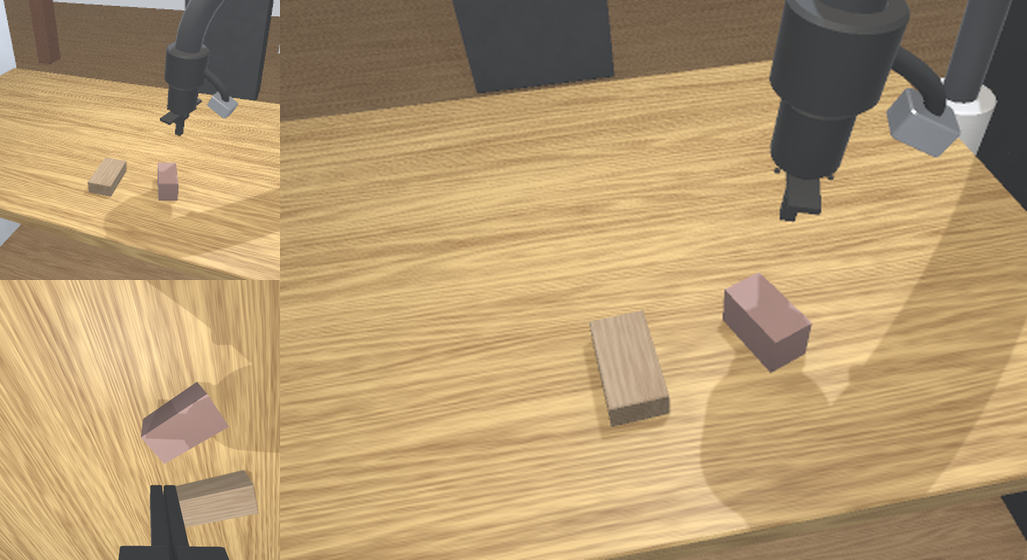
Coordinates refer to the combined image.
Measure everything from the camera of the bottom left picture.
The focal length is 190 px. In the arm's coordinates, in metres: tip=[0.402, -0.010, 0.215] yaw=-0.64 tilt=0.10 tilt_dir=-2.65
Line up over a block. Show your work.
Block: pixel (182, 423)
Where the gripper would land: (157, 406)
Offset right in the picture ≈ 0.021 m
Offset up in the picture ≈ 0.001 m
Picture right, in the arm's axes = (cos(yaw), sin(yaw)) = (cos(-0.64), sin(-0.64)) = (0.802, -0.597)
Picture up, in the arm's axes = (-sin(yaw), cos(yaw)) = (0.597, 0.802)
Move = offset right × picture right + offset up × picture up = 0.021 × (0.802, -0.597) + 0.001 × (0.597, 0.802) = (0.017, -0.012) m
Target = tip + move = (0.402, -0.010) + (0.017, -0.012) = (0.419, -0.022) m
Distance to move = √(0.017² + (-0.012)²) = 0.021 m
Lined up to begin with (within 0.02 m)? 0.021 ≥ 0.02, so no
